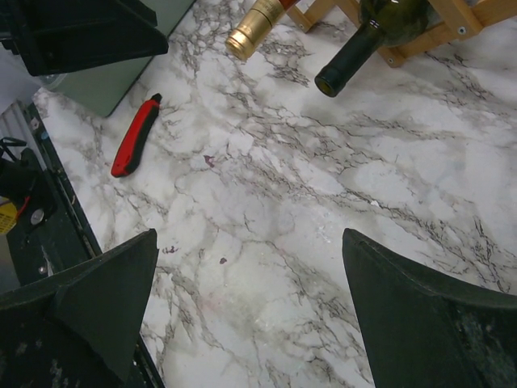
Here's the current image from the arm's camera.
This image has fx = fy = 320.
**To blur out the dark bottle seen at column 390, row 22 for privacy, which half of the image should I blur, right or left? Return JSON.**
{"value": "right"}

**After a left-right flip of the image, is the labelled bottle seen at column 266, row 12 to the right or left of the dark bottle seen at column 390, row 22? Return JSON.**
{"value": "right"}

